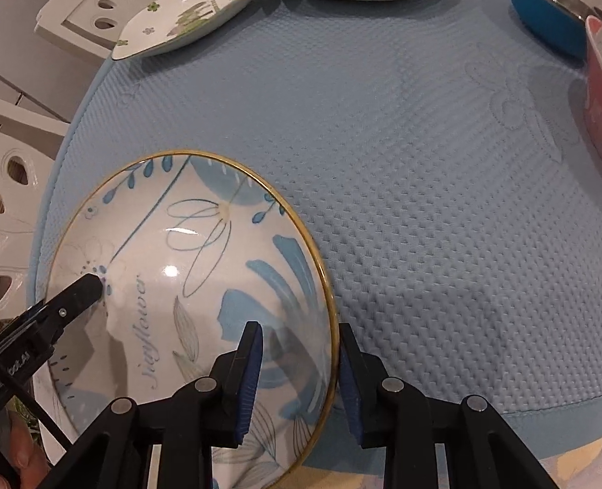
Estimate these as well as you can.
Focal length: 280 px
Q1. camera to point (x=336, y=74) distance pls
[A] 6.1 inches
[B] 1.6 inches
[C] 3.1 inches
A1. A

Q2. How long would a straight line from point (x=318, y=188) to point (x=206, y=217) be?
[A] 1.5 inches
[B] 3.7 inches
[C] 1.0 inches
[D] 2.4 inches
A2. D

Q3. Could you estimate how far point (x=318, y=188) is from the camera?
[A] 12.1 inches
[B] 5.5 inches
A3. B

Q4. Straight-line distance, point (x=413, y=304) to point (x=507, y=159)?
[A] 3.9 inches
[B] 8.2 inches
A4. A

